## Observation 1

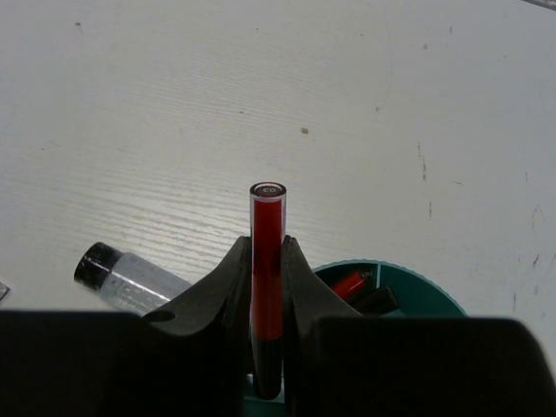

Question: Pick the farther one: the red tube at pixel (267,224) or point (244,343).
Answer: red tube at pixel (267,224)

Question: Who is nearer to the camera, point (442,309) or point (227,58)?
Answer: point (442,309)

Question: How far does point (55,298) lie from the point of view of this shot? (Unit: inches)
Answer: 10.3

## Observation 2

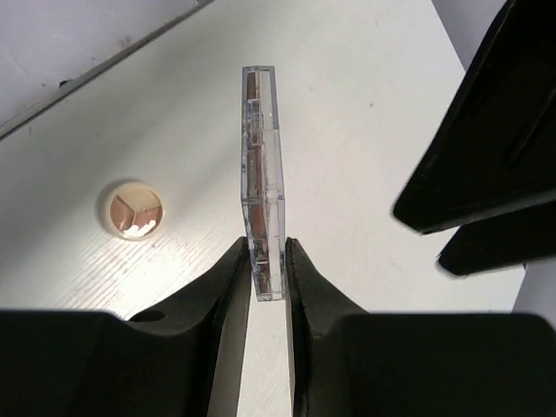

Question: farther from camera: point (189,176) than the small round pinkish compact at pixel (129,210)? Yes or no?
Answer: yes

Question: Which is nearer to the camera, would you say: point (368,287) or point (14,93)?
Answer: point (14,93)

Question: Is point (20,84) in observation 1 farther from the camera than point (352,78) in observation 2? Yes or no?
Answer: no

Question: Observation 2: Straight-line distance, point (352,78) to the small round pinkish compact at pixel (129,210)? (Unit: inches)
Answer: 12.9

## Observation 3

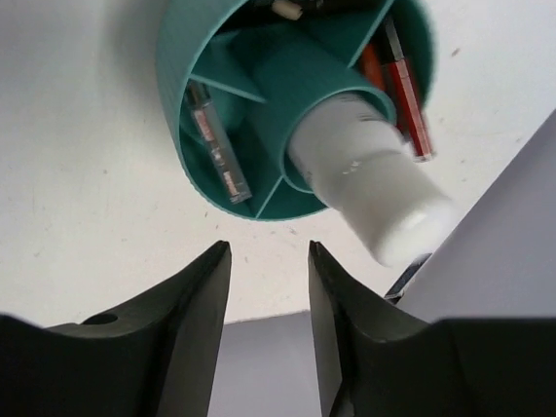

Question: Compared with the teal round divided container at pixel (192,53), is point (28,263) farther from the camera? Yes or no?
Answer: yes

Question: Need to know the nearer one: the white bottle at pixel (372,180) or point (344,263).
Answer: white bottle at pixel (372,180)

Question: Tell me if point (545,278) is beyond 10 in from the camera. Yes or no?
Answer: yes

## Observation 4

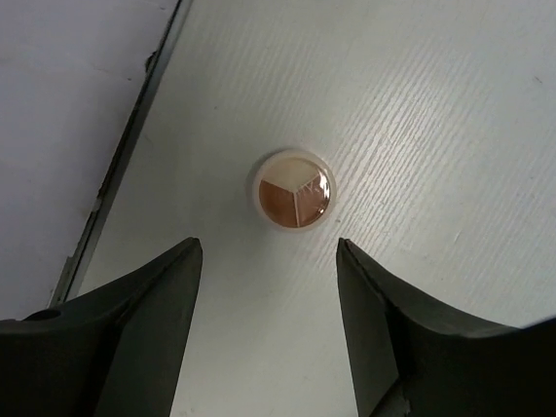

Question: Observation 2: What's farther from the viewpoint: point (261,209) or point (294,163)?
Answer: point (294,163)

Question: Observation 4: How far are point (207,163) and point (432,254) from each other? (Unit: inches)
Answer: 6.1

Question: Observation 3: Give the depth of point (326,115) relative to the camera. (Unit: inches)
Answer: 6.3

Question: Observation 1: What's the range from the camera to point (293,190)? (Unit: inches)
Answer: 12.2

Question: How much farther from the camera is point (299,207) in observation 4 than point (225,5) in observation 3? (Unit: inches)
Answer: 2.9

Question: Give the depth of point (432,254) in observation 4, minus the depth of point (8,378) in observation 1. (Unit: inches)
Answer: 8.4

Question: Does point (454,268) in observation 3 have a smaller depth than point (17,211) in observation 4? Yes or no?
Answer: no

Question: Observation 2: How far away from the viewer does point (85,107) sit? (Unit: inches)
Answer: 12.1

